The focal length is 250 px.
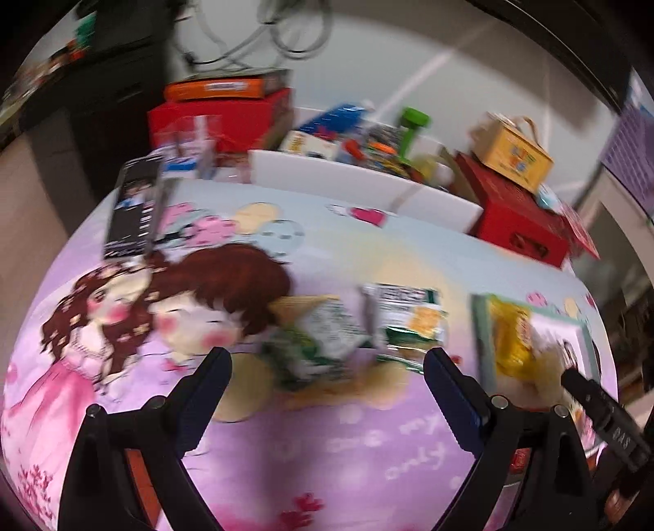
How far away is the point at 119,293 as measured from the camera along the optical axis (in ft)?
0.68

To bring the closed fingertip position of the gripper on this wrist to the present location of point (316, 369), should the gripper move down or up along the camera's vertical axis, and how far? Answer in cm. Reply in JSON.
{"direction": "down", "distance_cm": 2.4}

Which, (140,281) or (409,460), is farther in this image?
(140,281)

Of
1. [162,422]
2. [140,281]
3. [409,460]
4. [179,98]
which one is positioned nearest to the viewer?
[162,422]

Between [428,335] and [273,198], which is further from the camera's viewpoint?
[273,198]

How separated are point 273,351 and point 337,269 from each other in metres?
0.14

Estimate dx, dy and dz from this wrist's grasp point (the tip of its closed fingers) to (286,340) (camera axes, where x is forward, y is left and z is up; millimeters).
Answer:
(38, 27, -6)

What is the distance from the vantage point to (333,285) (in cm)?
26.6

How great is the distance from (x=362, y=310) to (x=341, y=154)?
382 mm

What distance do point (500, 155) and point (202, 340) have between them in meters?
0.70

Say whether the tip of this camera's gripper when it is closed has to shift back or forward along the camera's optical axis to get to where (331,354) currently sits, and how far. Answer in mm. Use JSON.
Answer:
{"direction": "forward", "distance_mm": 40}

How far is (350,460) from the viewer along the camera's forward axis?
0.17 m

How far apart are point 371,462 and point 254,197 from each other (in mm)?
345

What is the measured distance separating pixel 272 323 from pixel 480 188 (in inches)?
19.20

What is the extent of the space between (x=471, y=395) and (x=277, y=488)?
0.550ft

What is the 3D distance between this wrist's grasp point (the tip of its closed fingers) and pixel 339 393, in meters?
0.09

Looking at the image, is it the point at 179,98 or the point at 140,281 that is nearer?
the point at 140,281

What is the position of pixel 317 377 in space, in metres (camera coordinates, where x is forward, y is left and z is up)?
(0.162, 0.006, -0.065)

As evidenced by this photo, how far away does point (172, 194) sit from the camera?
1.053 feet

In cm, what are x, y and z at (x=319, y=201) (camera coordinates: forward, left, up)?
(35.0, 0.8, 11.6)

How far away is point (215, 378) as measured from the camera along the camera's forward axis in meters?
0.09

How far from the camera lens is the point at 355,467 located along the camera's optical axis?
0.16 meters

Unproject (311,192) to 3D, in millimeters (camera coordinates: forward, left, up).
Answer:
(395, 24, 146)

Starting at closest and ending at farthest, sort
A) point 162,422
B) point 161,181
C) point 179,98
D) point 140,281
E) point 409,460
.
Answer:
point 162,422 < point 409,460 < point 140,281 < point 161,181 < point 179,98

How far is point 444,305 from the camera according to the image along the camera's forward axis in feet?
0.91

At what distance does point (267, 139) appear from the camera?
0.41m

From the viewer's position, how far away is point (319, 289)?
260mm
